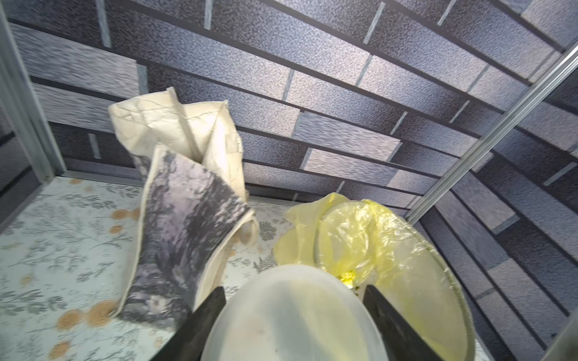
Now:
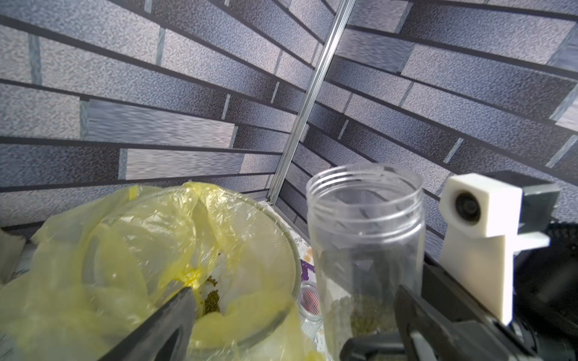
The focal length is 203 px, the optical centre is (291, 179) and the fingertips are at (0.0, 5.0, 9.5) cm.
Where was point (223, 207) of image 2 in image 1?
[391, 231]
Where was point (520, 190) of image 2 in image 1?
out of view
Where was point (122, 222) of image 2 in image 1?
[327, 222]
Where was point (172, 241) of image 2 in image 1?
[352, 247]
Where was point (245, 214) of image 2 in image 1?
[410, 247]
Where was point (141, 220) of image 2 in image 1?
[337, 224]
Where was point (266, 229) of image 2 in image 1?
[427, 270]
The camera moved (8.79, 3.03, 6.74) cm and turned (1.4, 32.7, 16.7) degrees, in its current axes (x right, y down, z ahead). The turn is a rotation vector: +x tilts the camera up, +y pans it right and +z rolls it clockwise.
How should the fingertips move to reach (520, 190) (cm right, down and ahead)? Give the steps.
Same point in image 1: out of view, so can't triangulate
Depth by eye ≈ 11.1 cm
Right of the camera = (x - centre x) * depth / focal length = (520 - 291) * 11.1 / 203 = 12.5 cm
Down from the camera = (y - centre y) * depth / focal length = (190 - 179) * 11.1 / 203 = 0.6 cm
From the fingertips = (right, down, depth) - fingertips = (12.5, 0.6, 11.1) - (0.0, 5.0, 9.5) = (12.5, -4.4, 1.6) cm
If I closed now, would that point be between the fingertips? no
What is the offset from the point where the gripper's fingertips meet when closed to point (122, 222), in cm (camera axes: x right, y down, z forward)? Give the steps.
Same point in image 1: (327, 222)
Lens distortion: small
Corrected for the turn = (327, 222) rotated by (-1.4, -32.7, -16.7) degrees = (221, 234)
Parallax in x = 221 - 122 = 99 px
Pixels from centre = 221 - 291 = -70 px
Depth = (focal length * move right - pixels from centre * move ahead) / parallax = (203 * 8.79 - (-70) * 6.74) / 99 = (1784.37 - (-471.8)) / 99 = 2256.17 / 99 = 22.8 cm
Right of the camera ≈ -19.2 cm
Down from the camera ≈ 4.6 cm
From the fingertips = (right, down, depth) - fingertips = (-19.2, 4.6, 22.8) - (0.0, 5.0, 9.5) = (-19.2, -0.4, 13.3) cm
If I closed now, would that point be between the fingertips? no
